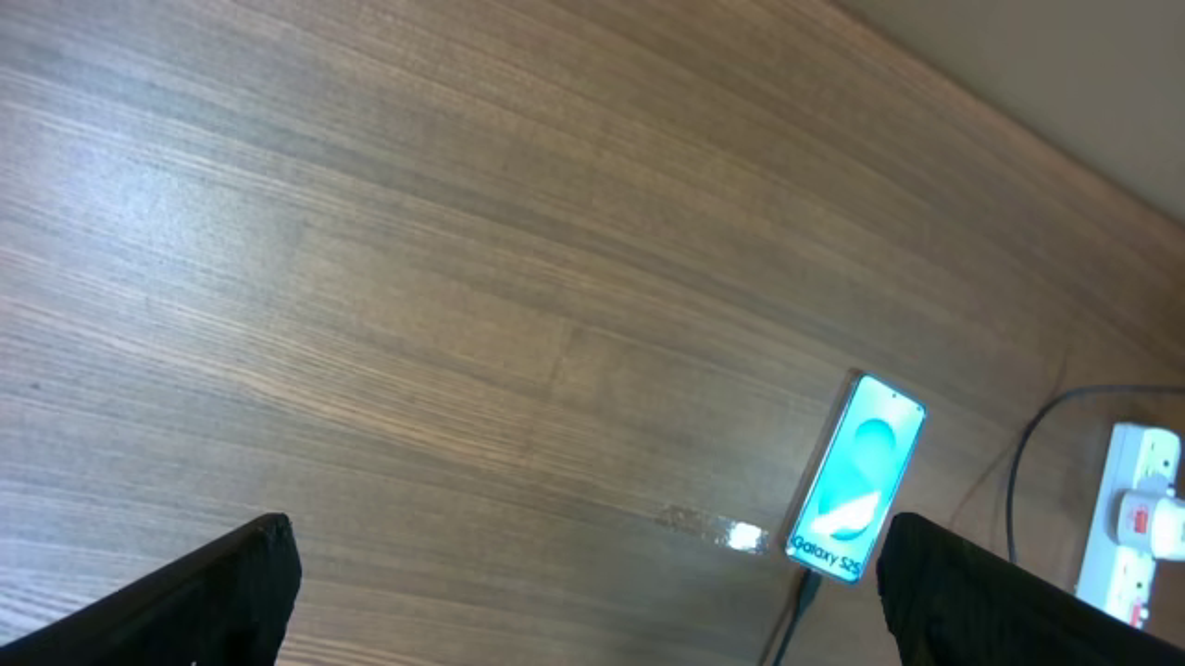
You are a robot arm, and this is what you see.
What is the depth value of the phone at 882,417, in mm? 445 mm.
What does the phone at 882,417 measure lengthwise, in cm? 14.6 cm.
